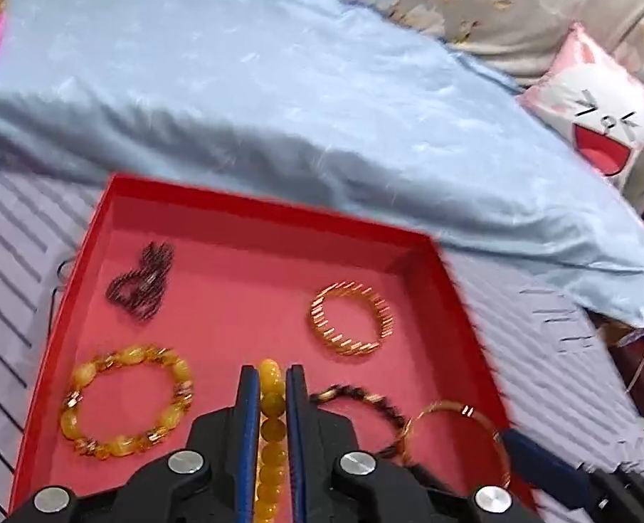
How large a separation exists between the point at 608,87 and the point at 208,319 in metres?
1.19

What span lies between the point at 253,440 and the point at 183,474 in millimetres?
20

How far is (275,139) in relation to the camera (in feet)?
1.31

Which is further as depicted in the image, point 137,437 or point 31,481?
point 137,437

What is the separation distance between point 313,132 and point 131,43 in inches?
10.22

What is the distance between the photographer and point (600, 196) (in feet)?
2.53

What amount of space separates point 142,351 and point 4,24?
0.48 metres

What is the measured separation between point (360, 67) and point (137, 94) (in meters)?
0.43

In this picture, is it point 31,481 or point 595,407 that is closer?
point 31,481

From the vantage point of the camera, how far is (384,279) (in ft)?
1.14

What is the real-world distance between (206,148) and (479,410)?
0.32 m

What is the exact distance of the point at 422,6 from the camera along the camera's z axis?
1031 millimetres

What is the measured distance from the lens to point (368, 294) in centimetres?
31.9

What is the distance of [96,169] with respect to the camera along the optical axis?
37.4cm

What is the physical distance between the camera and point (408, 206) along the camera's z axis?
0.47 meters

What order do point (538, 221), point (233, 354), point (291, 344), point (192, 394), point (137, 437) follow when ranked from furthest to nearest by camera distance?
1. point (538, 221)
2. point (291, 344)
3. point (233, 354)
4. point (192, 394)
5. point (137, 437)

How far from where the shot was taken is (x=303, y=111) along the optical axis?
453 mm

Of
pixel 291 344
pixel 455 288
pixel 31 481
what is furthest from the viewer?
pixel 455 288

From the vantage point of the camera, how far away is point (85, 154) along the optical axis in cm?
36.1

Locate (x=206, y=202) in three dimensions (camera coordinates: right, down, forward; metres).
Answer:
(-0.077, -0.040, 0.282)

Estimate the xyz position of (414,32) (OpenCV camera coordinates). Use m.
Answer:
(0.268, -0.624, 1.069)

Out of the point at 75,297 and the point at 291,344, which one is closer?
the point at 75,297

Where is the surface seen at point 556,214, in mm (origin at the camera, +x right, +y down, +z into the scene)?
(329, -65, 546)
